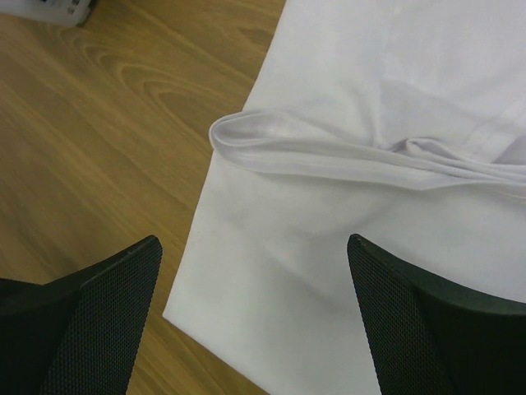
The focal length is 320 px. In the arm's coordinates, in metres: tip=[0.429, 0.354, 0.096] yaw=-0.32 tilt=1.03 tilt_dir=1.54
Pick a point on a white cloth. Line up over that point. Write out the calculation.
White cloth: pixel (379, 129)
Where the gripper would land: (296, 237)
Error right in the image ≈ 0.053 m
Error up in the image ≈ 0.061 m
Image right, in the arm's axes = (cos(yaw), sin(yaw)) = (cos(-0.32), sin(-0.32)) = (0.949, -0.315)
Image up, in the arm's axes = (-sin(yaw), cos(yaw)) = (0.315, 0.949)
Move = error right * image right + error up * image up = 0.053 * (0.949, -0.315) + 0.061 * (0.315, 0.949) = (0.070, 0.041) m
New position = tip + move = (0.429, 0.354) + (0.070, 0.041) = (0.499, 0.395) m
Length of the move = sqrt(0.070^2 + 0.041^2) = 0.081 m
Lined up before the move (within 0.02 m)? 0.081 >= 0.02, so no
